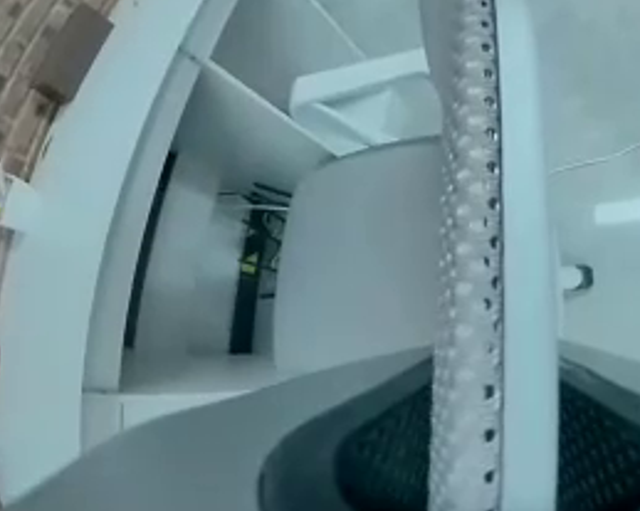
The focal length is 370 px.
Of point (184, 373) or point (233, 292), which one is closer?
point (184, 373)

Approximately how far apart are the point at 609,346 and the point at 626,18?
912 mm

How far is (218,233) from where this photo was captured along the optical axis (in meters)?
1.187

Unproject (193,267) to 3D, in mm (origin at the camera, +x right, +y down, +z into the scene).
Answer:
(-339, 39, 1086)

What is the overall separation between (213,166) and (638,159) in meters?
1.125

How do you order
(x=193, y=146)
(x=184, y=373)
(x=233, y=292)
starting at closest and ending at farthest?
(x=184, y=373) → (x=193, y=146) → (x=233, y=292)

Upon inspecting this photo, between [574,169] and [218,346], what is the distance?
1113mm

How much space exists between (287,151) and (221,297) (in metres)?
0.530

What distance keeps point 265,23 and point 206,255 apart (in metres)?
0.649

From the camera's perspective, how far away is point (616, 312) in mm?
632

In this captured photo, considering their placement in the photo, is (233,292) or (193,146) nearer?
(193,146)

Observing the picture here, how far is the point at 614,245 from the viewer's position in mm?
647

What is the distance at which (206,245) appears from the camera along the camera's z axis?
1146 mm

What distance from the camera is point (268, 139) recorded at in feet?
2.765

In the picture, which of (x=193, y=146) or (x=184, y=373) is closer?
(x=184, y=373)

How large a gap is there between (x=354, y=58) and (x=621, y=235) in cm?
82.2

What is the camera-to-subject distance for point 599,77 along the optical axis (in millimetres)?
693

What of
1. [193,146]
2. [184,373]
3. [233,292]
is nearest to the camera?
[184,373]

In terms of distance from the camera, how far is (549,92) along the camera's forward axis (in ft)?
2.561

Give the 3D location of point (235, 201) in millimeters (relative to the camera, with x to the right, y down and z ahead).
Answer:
(-258, -158, 1198)

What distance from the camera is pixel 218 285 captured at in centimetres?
120.3

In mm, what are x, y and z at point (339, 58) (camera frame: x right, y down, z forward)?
(24, -521, 934)

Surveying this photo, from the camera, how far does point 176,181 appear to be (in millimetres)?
1023
